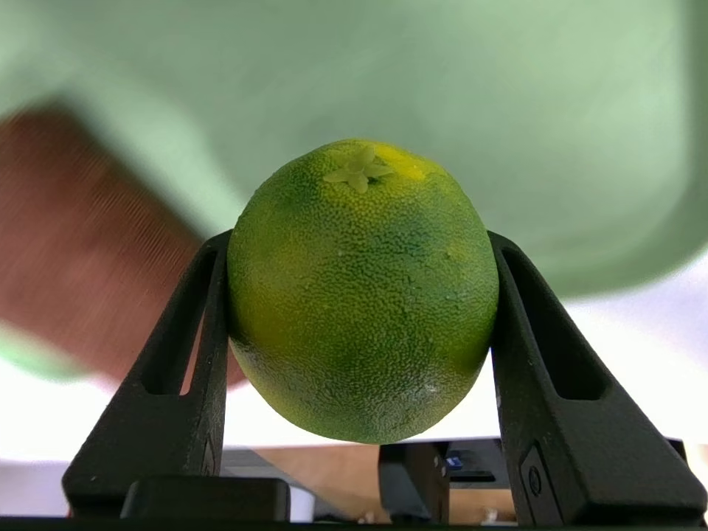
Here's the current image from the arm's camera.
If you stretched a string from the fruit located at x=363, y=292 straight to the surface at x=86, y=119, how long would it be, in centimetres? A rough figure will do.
14 cm
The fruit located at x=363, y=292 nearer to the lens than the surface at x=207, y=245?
Yes
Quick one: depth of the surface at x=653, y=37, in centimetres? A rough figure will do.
12 cm
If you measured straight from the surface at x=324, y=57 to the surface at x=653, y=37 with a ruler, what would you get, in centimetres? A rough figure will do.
8 cm
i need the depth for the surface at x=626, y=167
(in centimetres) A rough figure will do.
15 cm
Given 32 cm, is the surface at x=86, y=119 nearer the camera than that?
Yes
